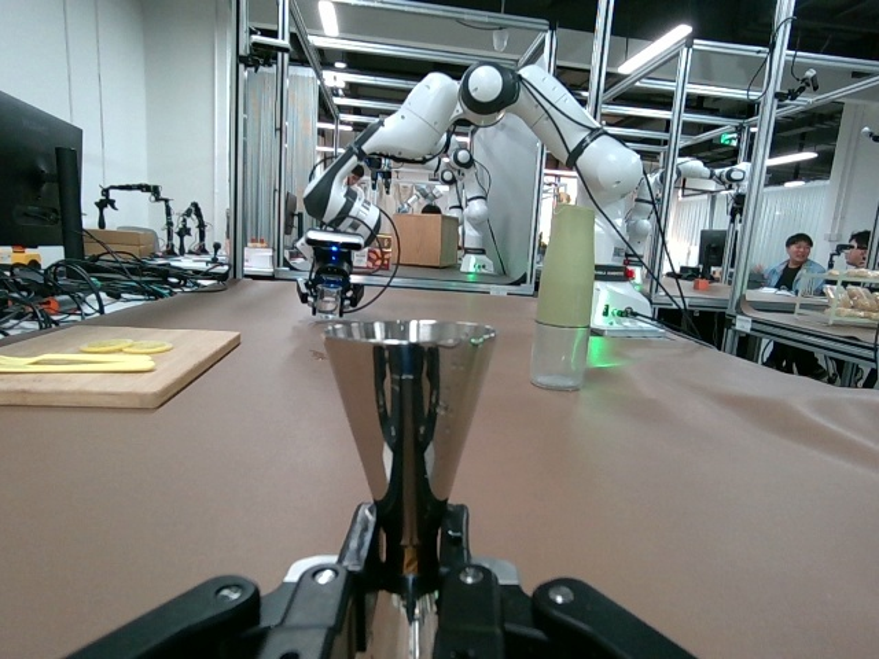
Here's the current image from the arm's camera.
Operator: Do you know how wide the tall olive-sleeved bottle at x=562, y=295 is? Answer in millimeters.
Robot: 66 mm
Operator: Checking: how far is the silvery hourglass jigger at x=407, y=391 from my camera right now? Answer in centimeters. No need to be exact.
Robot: 12 cm
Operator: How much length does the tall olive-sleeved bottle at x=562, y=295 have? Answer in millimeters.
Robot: 233 mm
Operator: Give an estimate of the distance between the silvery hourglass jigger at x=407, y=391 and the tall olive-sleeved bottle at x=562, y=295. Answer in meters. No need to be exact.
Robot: 0.58 m
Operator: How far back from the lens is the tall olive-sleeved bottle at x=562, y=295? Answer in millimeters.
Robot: 674 mm
